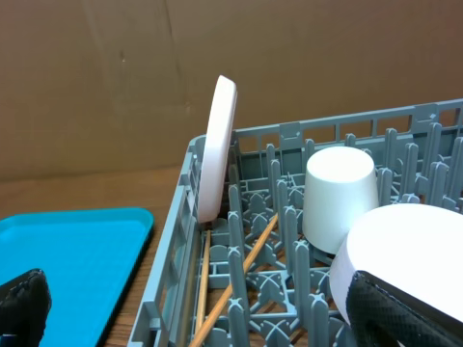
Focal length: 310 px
[request] Should you shift left or right to be lined up with the dish rack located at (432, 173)? Format: JSON
[reply] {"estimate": "right"}
[request] How far should the end effector advance along its axis to be level with the dish rack in centimetres? Format: JSON
[reply] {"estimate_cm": 22.2}
